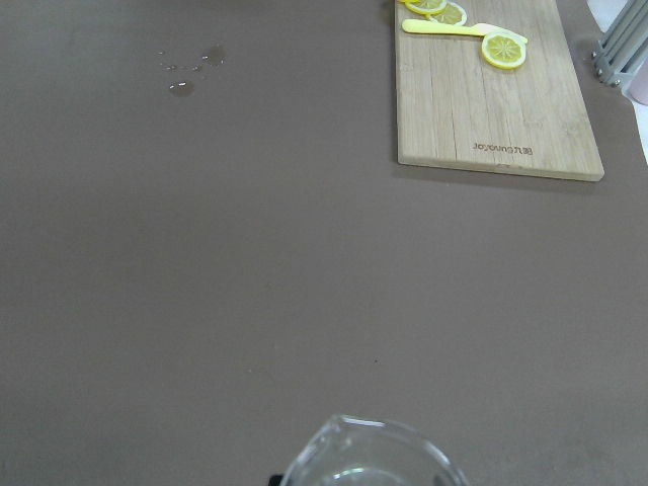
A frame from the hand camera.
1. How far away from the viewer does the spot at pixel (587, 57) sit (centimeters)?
Roughly 64.9 cm.
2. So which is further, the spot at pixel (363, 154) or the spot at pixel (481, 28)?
The spot at pixel (481, 28).
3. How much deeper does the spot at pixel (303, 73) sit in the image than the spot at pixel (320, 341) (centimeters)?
Roughly 16.5 cm.
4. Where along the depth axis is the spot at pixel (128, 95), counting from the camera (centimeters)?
Roughly 56.1 cm.
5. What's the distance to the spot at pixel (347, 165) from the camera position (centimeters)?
Roughly 53.8 cm.
